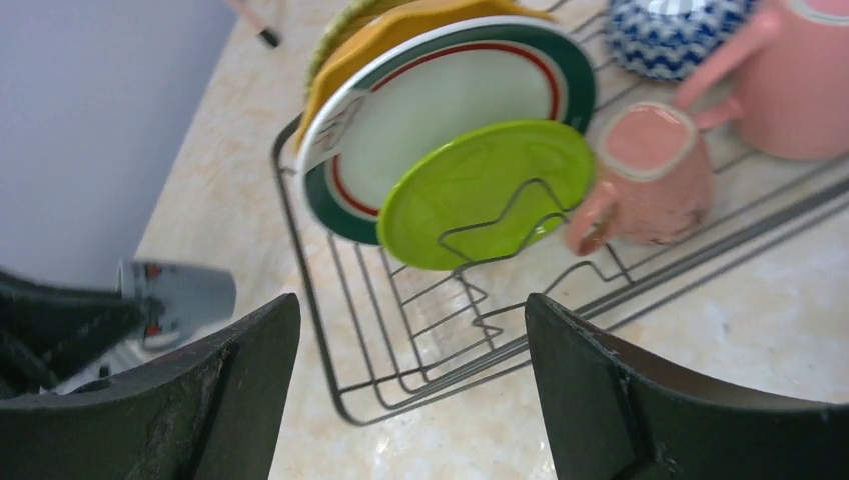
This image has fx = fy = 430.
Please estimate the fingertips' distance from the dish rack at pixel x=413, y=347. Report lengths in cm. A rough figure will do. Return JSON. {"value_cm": 25}
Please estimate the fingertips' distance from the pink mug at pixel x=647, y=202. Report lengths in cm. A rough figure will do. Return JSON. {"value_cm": 16}
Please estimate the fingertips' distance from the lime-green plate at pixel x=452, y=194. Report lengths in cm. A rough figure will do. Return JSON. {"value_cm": 14}
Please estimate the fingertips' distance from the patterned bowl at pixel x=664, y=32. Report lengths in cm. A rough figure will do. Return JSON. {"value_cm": 27}
